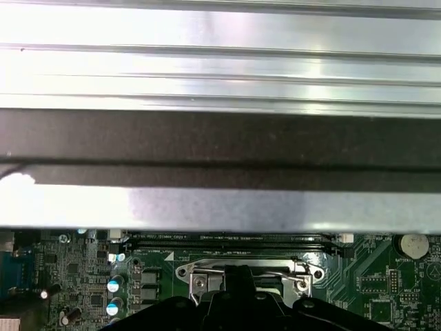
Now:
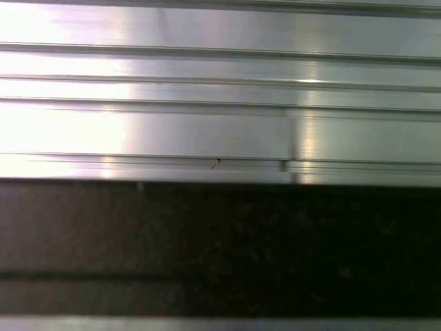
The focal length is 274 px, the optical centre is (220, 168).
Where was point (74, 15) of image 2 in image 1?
[125, 18]
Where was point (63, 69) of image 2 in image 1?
[116, 66]
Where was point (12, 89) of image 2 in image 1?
[70, 85]
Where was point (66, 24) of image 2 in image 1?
[119, 26]
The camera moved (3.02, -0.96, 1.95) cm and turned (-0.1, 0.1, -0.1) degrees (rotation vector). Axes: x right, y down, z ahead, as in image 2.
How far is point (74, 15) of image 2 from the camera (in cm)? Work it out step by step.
In image 1: (125, 18)
Lens distortion: small
Without the rotation = (125, 18) rotated by (0.1, -0.1, 0.1) degrees = (125, 17)
Disparity in x = 125 − 74 = 51 px
Pixels from centre = 125 − 220 = -95 px
Depth = (focal length × move right − pixels from centre × move ahead) / disparity = (274 × 3.02 − (-95) × 1.95) / 51 = (827.48 − (-185.25)) / 51 = 1012.73 / 51 = 19.9 cm
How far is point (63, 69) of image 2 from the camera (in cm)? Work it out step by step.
In image 1: (116, 66)
Lens distortion: small
Without the rotation = (116, 66) rotated by (0.1, -0.1, 0.1) degrees = (116, 65)
Disparity in x = 116 − 63 = 53 px
Pixels from centre = 116 − 220 = -104 px
Depth = (focal length × move right − pixels from centre × move ahead) / disparity = (274 × 3.02 − (-104) × 1.95) / 53 = (827.48 − (-202.8)) / 53 = 1030.28 / 53 = 19.4 cm
